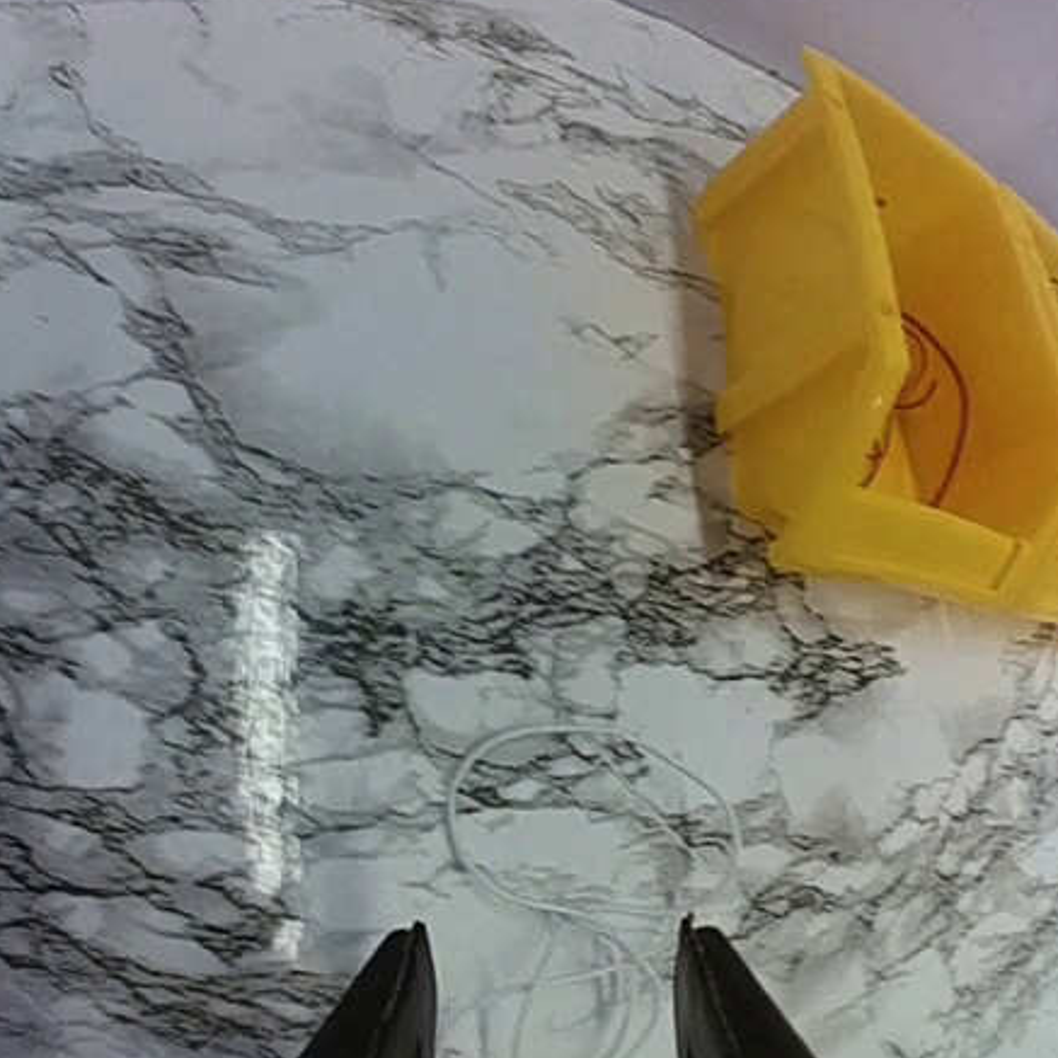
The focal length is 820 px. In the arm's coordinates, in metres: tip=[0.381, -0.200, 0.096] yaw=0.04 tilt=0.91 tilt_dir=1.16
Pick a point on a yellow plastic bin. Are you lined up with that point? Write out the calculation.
Yellow plastic bin: at (858, 434)
Going straight down, the gripper lands at: (362, 910)
Error right in the picture ≈ 0.107 m
Error up in the picture ≈ 0.114 m
Picture right, in the arm's axes = (cos(yaw), sin(yaw)) = (cos(0.04), sin(0.04)) = (0.999, 0.040)
Picture up, in the arm's axes = (-sin(yaw), cos(yaw)) = (-0.040, 0.999)
Move = error right * picture right + error up * picture up = 0.107 * (0.999, 0.040) + 0.114 * (-0.040, 0.999) = (0.102, 0.118) m
New position = tip + move = (0.381, -0.200) + (0.102, 0.118) = (0.483, -0.082) m
Length of the move = sqrt(0.102^2 + 0.118^2) = 0.156 m
Lined up (within 0.02 m)? 0.156 >= 0.02, so no
